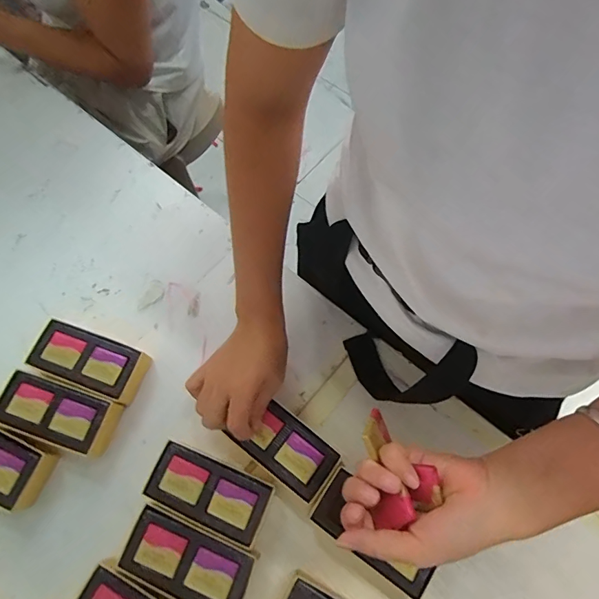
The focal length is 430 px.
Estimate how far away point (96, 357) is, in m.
0.448
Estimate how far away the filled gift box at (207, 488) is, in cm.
41.4
